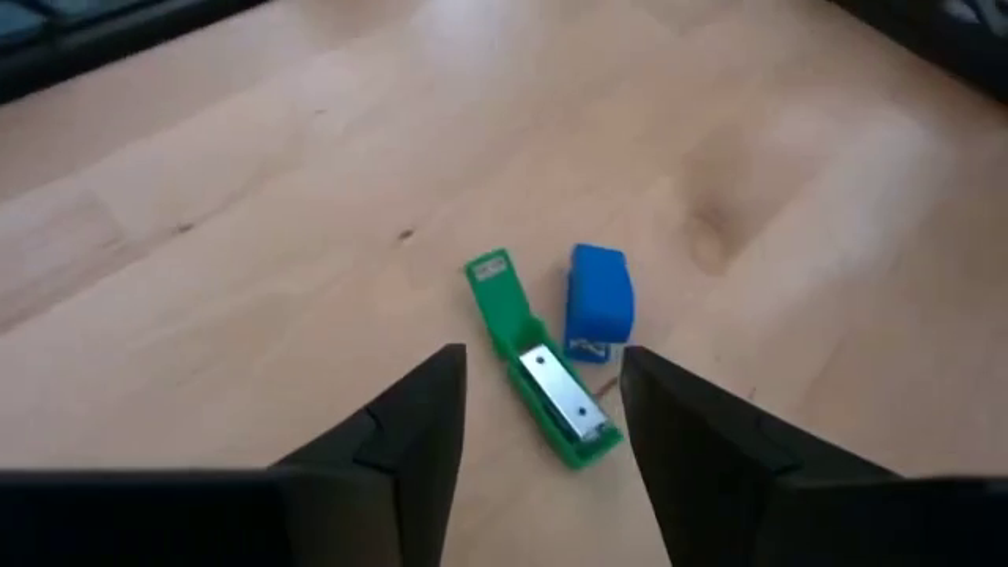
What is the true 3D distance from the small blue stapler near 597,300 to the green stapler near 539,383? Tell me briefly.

Close to 3.1 centimetres.

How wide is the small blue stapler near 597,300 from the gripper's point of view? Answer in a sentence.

It's about 2.1 centimetres across.

